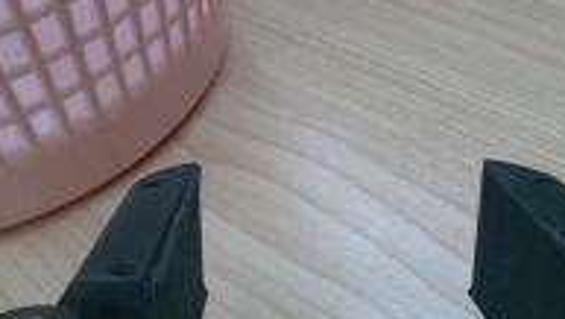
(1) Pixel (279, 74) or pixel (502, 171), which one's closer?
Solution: Pixel (502, 171).
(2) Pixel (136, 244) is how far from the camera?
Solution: 79 mm.
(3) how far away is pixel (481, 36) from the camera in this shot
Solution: 237 mm.
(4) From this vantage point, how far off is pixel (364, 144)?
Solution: 204 mm.
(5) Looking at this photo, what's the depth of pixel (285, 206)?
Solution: 191 mm.
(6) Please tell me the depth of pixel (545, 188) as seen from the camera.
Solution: 90 mm.
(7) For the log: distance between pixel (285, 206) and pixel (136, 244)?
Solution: 113 mm.
